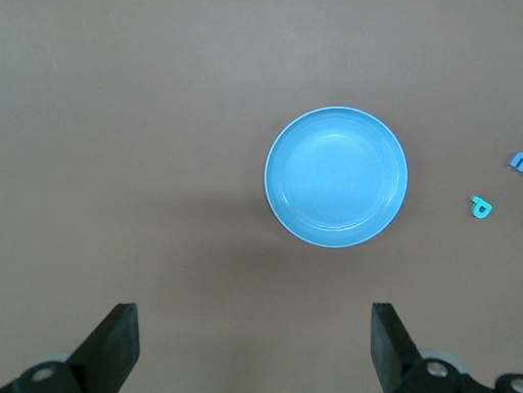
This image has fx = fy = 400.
left-right and up-down from the gripper's centerline to the blue plate located at [335, 172] (cm; positive means right and down):
8.7, -1.2
gripper approach distance the blue plate located at [335, 172] (cm):
40.4
